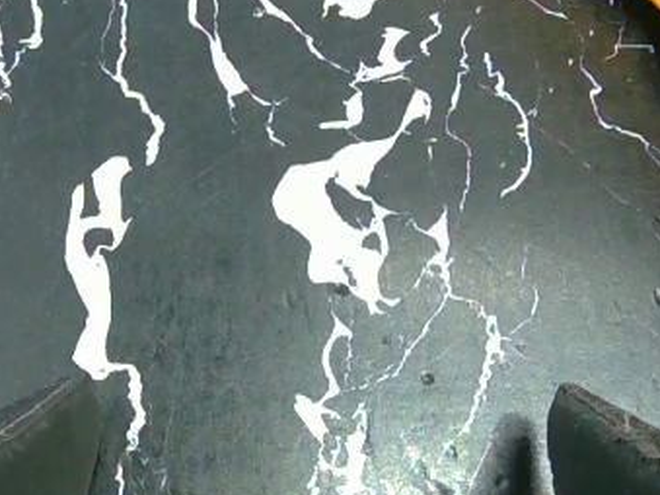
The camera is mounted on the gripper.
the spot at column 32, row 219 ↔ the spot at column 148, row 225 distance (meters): 0.026
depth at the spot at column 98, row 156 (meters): 0.176
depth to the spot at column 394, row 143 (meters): 0.182
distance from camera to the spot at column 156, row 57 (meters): 0.188
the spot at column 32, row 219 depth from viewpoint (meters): 0.168
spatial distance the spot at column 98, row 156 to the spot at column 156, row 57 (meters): 0.030
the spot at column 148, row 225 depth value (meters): 0.169
